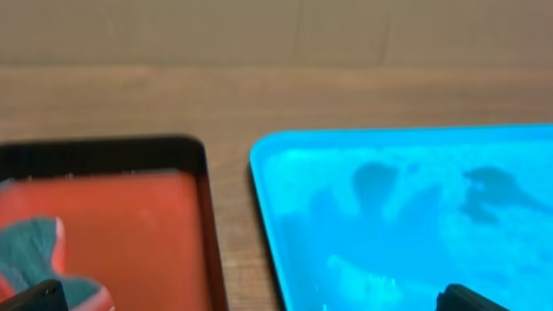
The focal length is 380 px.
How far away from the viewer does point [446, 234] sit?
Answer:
~32.0 centimeters
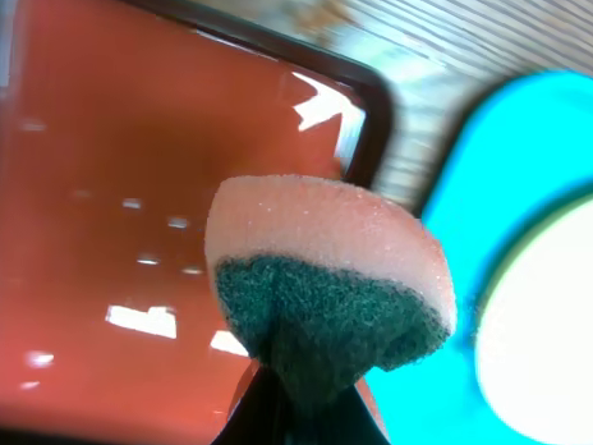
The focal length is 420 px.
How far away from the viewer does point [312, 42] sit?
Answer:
~20.3 centimeters
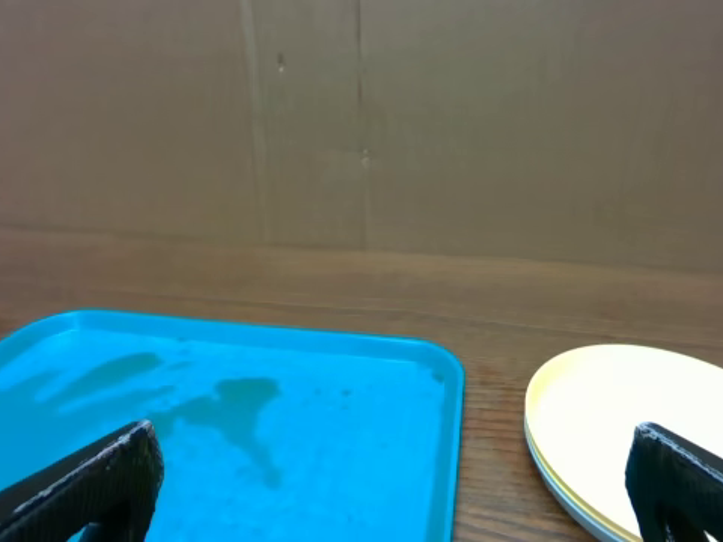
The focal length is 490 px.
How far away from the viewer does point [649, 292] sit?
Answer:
~51.8 centimeters
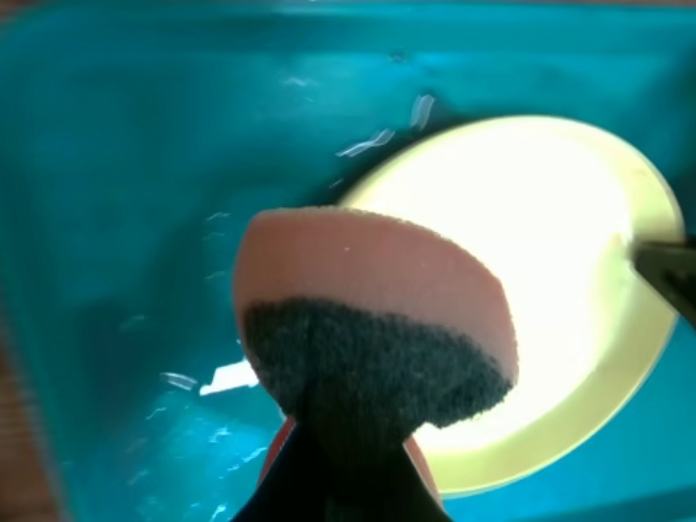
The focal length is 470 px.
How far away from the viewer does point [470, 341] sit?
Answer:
~7.6 centimeters
